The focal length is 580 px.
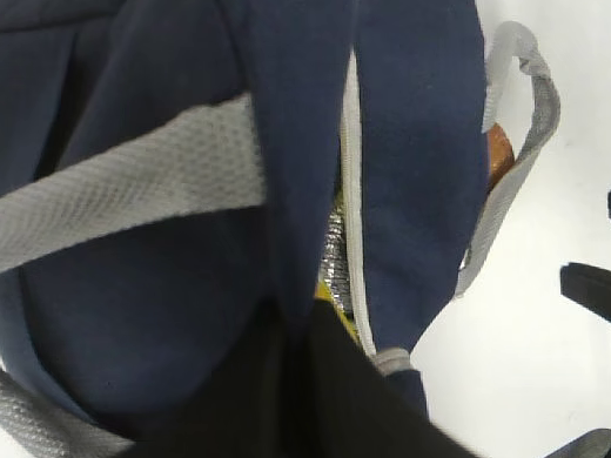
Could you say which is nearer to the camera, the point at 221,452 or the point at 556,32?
the point at 221,452

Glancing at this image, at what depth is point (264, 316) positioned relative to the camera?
0.350ft

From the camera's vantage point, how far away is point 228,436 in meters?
0.069

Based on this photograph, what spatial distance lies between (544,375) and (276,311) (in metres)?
0.367

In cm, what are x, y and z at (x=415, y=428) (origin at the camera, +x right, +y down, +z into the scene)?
(1.4, 2.5, 7.4)

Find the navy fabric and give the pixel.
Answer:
(147, 253)

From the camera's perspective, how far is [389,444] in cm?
6.9

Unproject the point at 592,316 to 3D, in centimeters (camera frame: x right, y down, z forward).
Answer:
(20.8, 6.3, 43.1)

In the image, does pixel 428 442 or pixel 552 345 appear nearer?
pixel 428 442

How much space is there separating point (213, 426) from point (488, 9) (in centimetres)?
35.3

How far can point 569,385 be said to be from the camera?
16.96 inches

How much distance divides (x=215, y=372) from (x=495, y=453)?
0.379 metres

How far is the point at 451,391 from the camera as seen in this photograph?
0.388 m

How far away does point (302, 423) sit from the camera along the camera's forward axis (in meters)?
0.105

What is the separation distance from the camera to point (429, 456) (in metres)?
0.067

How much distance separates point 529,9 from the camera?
0.373m

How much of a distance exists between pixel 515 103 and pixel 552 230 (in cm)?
9.3
